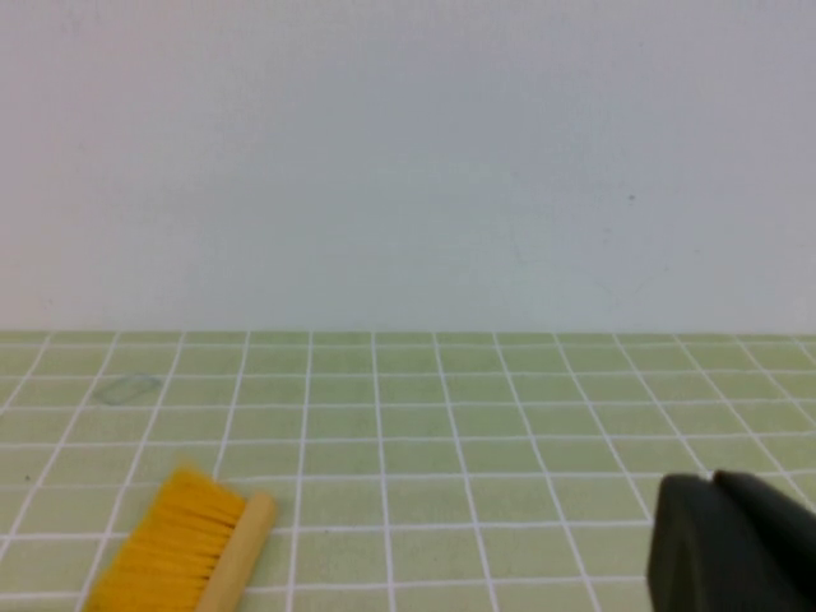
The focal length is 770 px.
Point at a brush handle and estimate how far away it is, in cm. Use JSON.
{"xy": [222, 593], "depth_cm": 37.1}
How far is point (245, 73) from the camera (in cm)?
51.2
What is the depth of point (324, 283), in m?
0.60
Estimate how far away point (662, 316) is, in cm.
64.3
